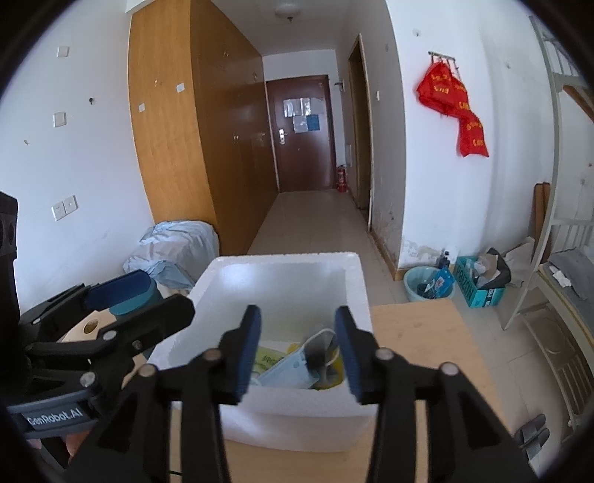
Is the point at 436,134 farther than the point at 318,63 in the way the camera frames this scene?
No

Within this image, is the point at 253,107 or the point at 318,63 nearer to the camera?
the point at 253,107

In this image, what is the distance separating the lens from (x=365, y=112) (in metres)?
2.116

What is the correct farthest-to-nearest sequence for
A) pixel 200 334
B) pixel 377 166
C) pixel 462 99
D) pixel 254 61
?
pixel 254 61, pixel 377 166, pixel 462 99, pixel 200 334

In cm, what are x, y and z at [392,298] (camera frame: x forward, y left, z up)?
(141.9, -63.6, -30.3)

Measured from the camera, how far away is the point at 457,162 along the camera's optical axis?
42.44 inches

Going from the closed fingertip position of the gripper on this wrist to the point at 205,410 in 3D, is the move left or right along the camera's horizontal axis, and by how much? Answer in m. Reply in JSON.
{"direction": "left", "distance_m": 0.029}

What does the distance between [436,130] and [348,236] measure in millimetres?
1388

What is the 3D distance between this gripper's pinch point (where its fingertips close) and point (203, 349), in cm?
12.2

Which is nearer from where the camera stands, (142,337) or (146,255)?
(142,337)

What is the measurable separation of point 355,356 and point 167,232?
1657mm

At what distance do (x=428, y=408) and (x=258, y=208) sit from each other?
8.739ft

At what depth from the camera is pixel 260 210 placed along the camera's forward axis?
8.687 feet

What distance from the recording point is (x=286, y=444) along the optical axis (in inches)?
6.69

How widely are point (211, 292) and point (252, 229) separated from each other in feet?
7.064

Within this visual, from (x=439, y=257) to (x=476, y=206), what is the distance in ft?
1.568

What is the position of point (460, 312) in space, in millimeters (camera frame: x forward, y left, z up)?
(1156, -1053, -382)

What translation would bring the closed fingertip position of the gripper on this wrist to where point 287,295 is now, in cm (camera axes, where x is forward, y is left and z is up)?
(13.8, 1.3, -1.4)

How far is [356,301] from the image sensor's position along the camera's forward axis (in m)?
0.184

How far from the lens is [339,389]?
116 millimetres

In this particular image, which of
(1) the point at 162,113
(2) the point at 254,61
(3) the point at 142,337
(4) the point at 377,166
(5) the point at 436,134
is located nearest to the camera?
(3) the point at 142,337

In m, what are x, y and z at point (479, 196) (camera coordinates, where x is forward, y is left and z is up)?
(1.165, -1.257, 0.388)

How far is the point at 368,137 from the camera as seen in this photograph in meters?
2.274

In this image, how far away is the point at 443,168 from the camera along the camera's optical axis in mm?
1117

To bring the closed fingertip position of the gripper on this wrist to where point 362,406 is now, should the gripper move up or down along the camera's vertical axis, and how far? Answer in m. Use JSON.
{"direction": "down", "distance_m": 0.050}

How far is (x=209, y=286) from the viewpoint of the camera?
0.744ft

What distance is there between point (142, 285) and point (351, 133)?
3.083 metres
